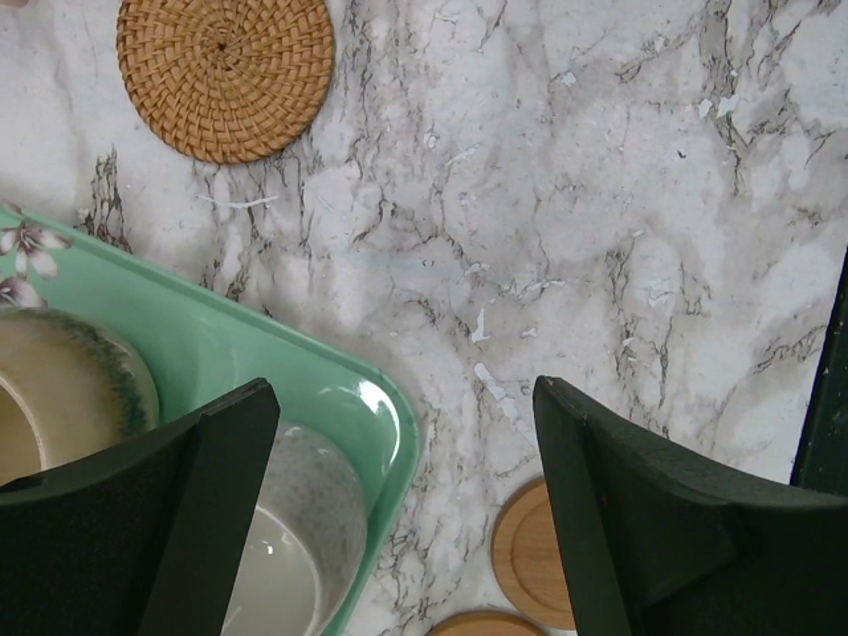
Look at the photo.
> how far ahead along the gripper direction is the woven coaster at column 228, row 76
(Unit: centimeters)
That'd be 17.5 centimeters.
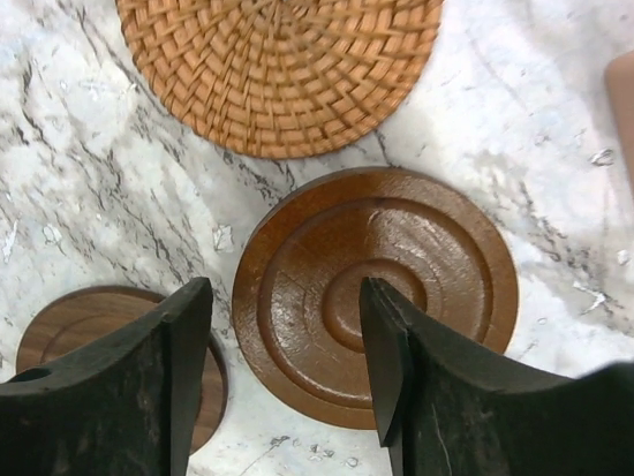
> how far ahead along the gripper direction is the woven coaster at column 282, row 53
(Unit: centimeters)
That'd be 6.1 centimeters.
